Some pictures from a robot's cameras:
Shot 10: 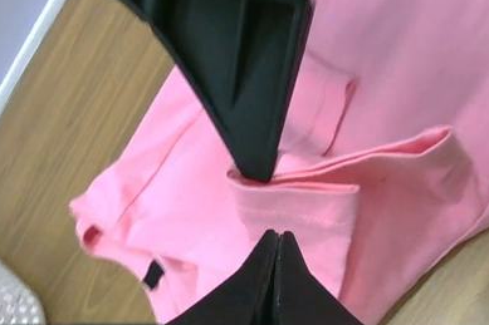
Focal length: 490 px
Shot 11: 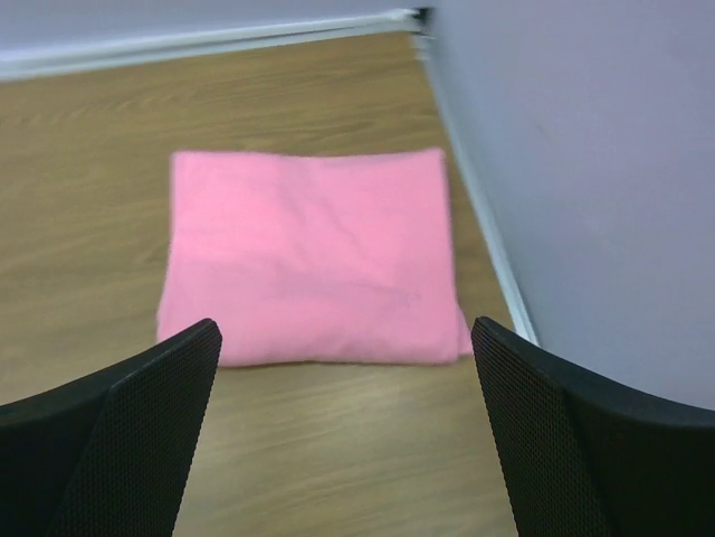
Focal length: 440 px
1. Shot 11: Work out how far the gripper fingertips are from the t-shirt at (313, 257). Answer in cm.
Approximately 25.2 cm.
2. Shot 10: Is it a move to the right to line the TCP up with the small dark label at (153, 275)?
No.
